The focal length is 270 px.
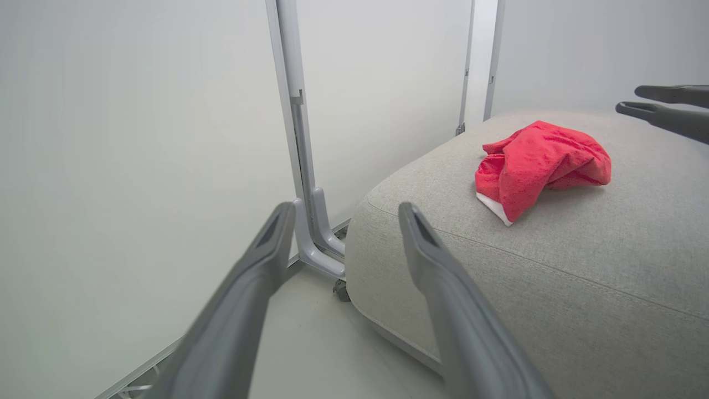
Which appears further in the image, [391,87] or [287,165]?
[391,87]

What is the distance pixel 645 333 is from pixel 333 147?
2.200 feet

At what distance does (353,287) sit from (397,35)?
784 mm

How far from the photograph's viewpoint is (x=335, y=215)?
0.84 metres

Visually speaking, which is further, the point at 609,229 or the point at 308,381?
the point at 308,381

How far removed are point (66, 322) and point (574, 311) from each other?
2.222 feet

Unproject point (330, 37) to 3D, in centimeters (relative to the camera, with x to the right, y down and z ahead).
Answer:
(-5.7, -37.6, 65.7)

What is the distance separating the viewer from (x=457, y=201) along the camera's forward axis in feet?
1.30

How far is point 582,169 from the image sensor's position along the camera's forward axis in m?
0.33

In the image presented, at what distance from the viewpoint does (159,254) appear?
0.47 m

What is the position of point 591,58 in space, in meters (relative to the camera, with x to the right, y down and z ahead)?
(0.933, -0.520, 1.017)

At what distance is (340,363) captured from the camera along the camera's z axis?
0.54 metres

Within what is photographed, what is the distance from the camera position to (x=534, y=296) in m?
0.29

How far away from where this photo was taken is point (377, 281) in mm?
446

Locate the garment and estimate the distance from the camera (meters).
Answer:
(540, 165), 0.310 meters

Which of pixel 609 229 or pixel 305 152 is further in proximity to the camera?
pixel 305 152

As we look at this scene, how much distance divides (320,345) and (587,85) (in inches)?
53.70

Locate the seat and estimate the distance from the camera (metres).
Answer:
(582, 266), 0.278 metres

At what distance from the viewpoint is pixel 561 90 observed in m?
1.14
